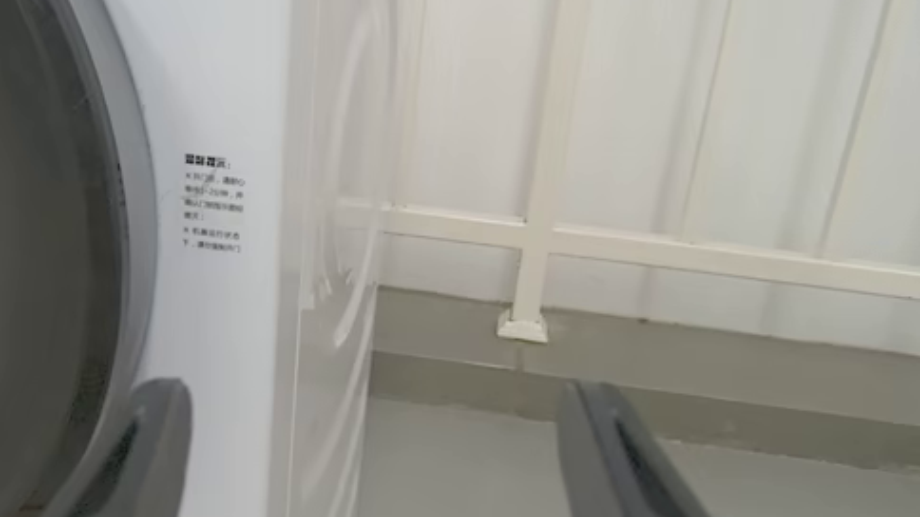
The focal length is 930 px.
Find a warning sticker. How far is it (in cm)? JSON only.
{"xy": [215, 187], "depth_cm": 44.0}
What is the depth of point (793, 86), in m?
1.246
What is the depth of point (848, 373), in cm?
130.0
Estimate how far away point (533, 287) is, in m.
1.260
